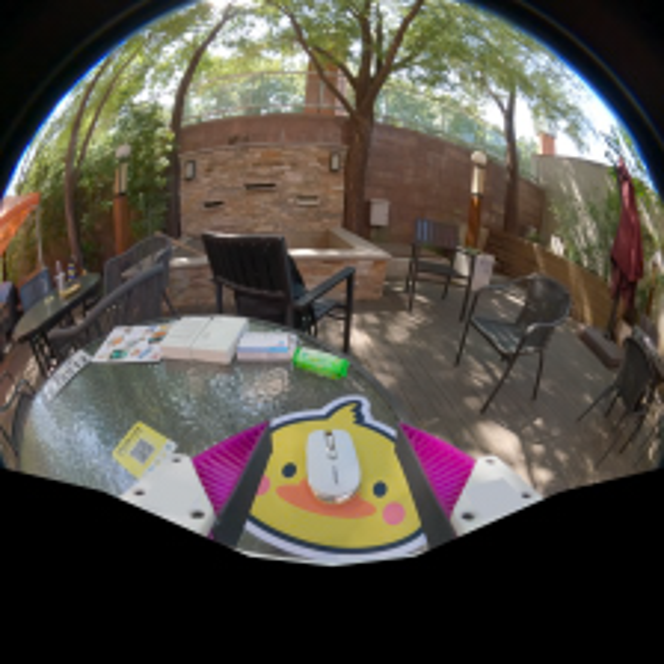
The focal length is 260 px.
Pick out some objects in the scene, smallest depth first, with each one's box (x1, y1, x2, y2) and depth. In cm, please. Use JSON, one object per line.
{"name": "yellow duck mouse pad", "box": [246, 397, 427, 560], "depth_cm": 22.5}
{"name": "yellow QR code card", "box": [113, 421, 178, 477], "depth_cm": 24.3}
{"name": "white computer mouse", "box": [305, 430, 362, 504], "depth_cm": 26.5}
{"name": "green bottle", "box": [293, 347, 350, 379], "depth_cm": 42.1}
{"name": "white book", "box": [160, 317, 210, 359], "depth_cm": 43.1}
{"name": "white book", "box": [190, 317, 249, 365], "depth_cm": 43.5}
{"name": "colorful paper booklet", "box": [92, 323, 169, 362], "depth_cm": 44.4}
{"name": "white book", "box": [237, 332, 296, 362], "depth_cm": 44.4}
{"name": "black chair", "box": [202, 234, 356, 353], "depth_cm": 92.9}
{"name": "black chair", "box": [456, 276, 569, 412], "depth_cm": 118.3}
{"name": "black chair", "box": [86, 234, 178, 317], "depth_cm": 177.0}
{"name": "black chair", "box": [403, 219, 471, 320], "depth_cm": 250.7}
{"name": "wooden lamp post", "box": [465, 151, 486, 249], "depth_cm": 299.4}

